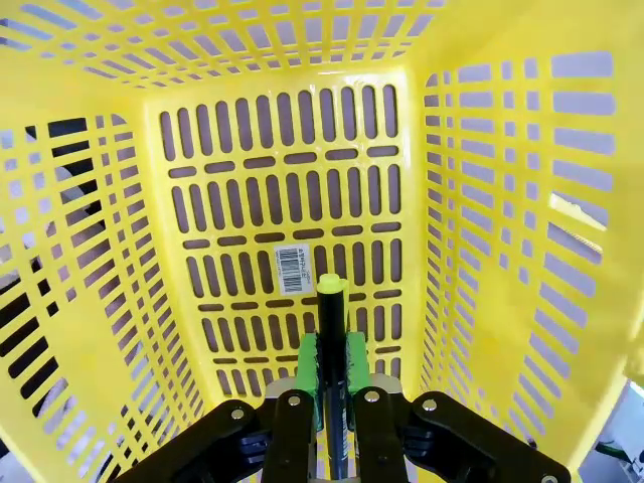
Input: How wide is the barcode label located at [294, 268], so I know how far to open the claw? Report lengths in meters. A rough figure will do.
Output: About 0.02 meters across.
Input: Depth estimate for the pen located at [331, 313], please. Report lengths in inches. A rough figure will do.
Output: About 6 inches from the camera.
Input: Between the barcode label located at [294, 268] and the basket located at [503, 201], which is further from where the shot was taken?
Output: The barcode label, by depth.
